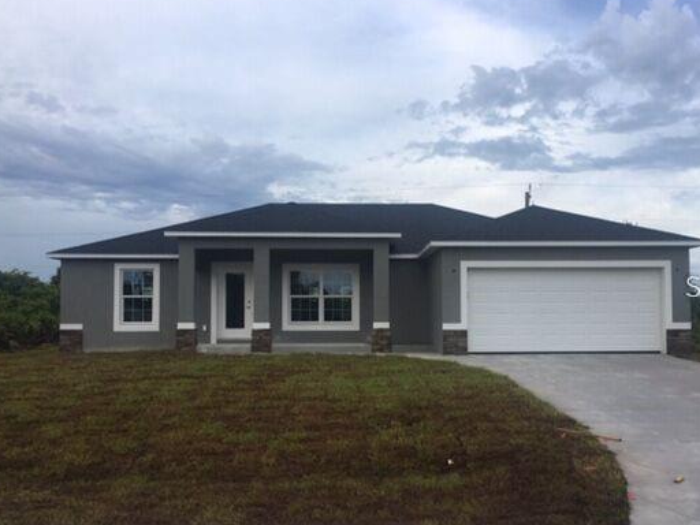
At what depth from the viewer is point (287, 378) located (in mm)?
11610

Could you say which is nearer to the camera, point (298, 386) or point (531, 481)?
point (531, 481)

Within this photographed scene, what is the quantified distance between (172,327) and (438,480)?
1387cm

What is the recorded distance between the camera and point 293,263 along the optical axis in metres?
19.3

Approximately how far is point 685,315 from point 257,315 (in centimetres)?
932

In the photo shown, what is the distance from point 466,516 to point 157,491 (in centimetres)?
265

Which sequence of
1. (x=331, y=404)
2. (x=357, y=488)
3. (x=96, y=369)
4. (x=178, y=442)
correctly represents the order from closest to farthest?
(x=357, y=488) < (x=178, y=442) < (x=331, y=404) < (x=96, y=369)

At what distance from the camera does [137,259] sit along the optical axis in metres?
19.0

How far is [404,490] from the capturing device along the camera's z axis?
6175mm

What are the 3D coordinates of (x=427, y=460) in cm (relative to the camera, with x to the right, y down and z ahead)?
(74, 188, 693)

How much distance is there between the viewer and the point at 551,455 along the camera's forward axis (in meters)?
6.87

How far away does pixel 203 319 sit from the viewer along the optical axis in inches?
753

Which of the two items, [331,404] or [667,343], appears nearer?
[331,404]

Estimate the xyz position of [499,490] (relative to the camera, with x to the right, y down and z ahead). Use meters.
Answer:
(1.26, 1.92, 6.10)

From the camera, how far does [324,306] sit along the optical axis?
19417 mm

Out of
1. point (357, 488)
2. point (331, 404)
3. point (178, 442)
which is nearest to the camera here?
point (357, 488)

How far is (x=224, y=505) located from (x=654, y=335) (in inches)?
485

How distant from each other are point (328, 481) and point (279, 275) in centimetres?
1306

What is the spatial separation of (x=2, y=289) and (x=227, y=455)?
27.7 meters

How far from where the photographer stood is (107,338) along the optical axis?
62.4 feet

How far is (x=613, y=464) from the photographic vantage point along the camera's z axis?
672 cm

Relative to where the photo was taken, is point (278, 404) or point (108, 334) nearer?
point (278, 404)

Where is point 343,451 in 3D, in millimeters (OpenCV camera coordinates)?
(-60, 1871, 7221)
